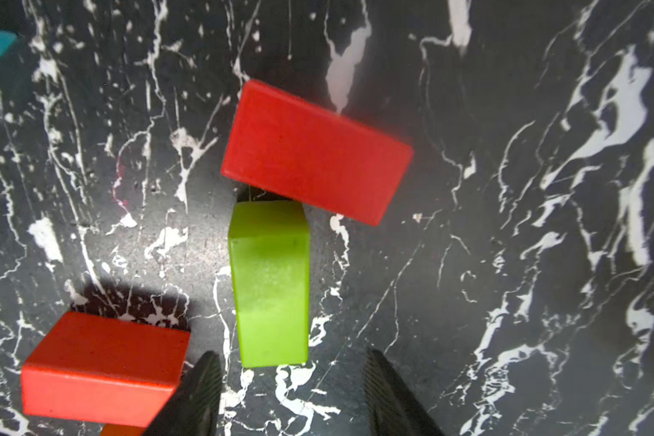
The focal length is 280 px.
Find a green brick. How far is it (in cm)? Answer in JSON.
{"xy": [272, 286], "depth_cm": 10.7}
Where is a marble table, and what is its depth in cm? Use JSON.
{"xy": [515, 255], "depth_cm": 15.1}
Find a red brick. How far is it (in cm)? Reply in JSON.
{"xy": [315, 154], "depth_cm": 9.1}
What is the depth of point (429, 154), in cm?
12.5
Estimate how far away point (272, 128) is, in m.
0.087
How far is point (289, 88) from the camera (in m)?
0.110
